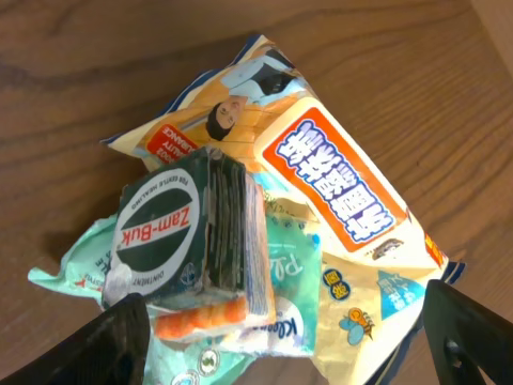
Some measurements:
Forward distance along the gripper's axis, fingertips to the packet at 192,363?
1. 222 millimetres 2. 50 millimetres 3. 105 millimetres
2. 50 millimetres
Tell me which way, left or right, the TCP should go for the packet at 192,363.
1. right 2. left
2. left
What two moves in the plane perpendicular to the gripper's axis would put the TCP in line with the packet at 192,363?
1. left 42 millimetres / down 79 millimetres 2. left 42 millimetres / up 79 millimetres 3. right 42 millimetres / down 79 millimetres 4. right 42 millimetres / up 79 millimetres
1. left 42 millimetres / down 79 millimetres
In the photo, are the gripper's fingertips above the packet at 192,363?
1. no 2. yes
2. yes
